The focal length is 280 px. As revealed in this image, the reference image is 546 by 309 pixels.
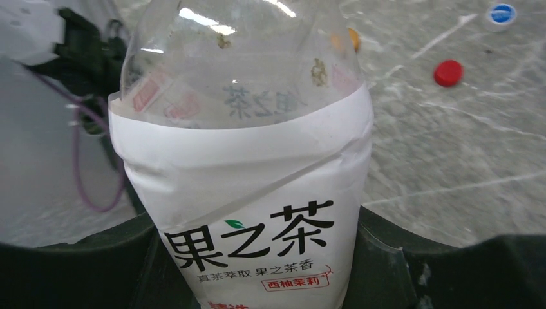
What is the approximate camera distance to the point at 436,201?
0.336 m

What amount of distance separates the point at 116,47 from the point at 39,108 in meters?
0.197

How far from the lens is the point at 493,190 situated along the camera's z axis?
1.064 feet

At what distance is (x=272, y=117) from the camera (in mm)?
63

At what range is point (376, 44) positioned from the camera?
0.388 meters

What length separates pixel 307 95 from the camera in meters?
0.065

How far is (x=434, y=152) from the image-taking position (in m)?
0.346

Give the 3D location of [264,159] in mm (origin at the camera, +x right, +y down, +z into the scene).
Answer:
(-3, 2, 63)

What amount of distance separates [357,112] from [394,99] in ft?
1.100

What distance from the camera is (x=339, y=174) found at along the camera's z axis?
6.8 cm

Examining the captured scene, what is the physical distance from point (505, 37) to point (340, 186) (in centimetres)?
42.1

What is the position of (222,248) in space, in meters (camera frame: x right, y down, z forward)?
(-0.015, 0.026, 0.077)

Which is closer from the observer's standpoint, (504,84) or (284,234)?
(284,234)

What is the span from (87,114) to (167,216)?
483 mm

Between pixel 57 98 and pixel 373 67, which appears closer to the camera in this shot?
pixel 373 67

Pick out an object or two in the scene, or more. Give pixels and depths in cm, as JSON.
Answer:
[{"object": "white-labelled bottle", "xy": [258, 193], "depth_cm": 6.7}]

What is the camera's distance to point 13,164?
0.502 meters

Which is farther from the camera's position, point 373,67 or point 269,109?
point 373,67
